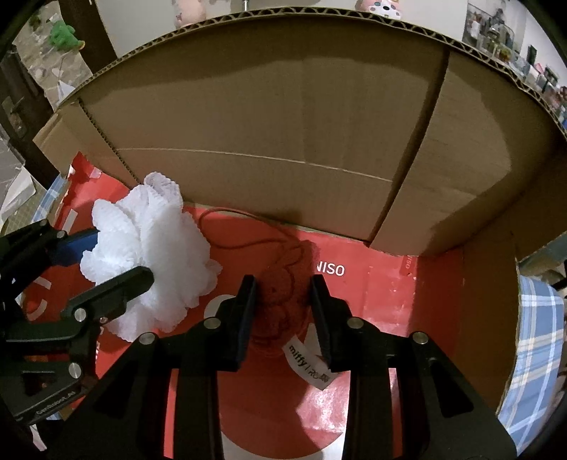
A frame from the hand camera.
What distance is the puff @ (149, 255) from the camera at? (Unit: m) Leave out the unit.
0.103
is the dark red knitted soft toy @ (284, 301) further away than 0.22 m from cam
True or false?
false
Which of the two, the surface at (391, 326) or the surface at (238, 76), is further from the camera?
surface at (391, 326)
